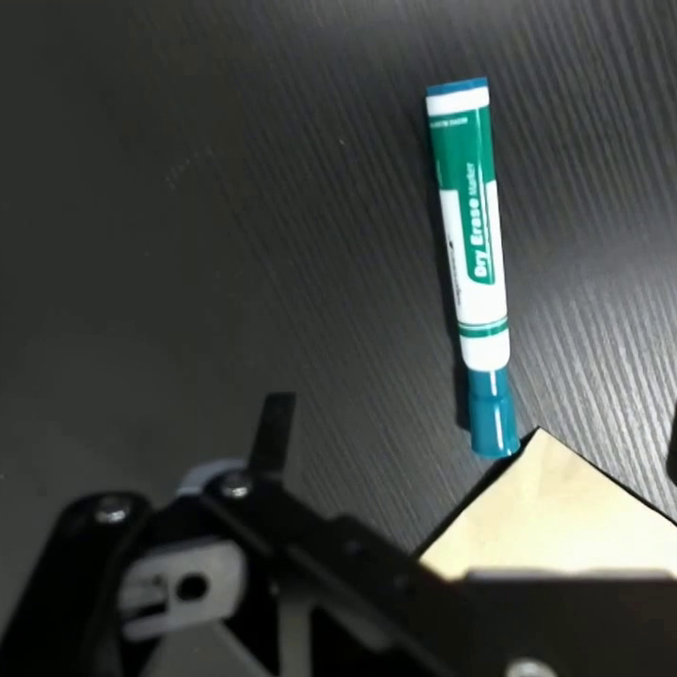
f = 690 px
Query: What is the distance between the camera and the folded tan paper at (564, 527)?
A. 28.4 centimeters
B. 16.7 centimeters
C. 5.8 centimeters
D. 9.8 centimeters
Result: A. 28.4 centimeters
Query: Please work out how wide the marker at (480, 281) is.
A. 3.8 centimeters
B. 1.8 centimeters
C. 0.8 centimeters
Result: B. 1.8 centimeters
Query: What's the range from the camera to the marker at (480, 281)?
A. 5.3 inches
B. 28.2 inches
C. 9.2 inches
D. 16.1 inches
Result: C. 9.2 inches
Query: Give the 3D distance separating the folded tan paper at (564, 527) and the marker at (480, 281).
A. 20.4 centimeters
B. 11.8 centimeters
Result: B. 11.8 centimeters
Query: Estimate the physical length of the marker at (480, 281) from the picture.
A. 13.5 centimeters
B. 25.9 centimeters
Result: A. 13.5 centimeters
